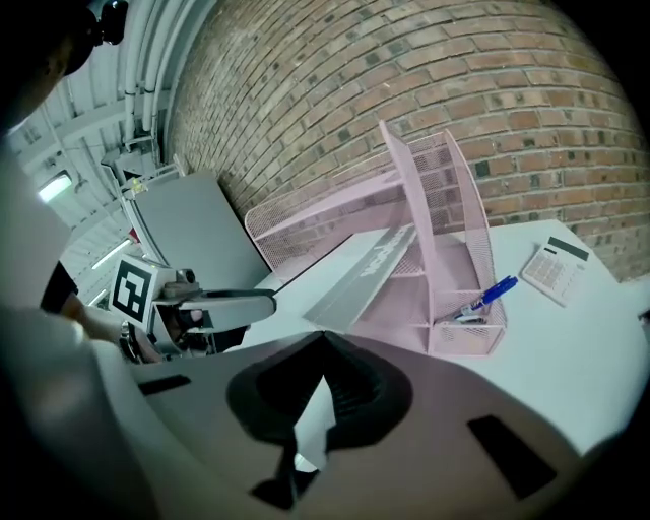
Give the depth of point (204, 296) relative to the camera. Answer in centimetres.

16.1 cm

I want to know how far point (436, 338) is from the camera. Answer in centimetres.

17.6 cm

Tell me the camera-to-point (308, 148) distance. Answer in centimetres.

49.8 cm

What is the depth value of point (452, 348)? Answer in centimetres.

15.9 cm

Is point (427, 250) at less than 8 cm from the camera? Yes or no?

No

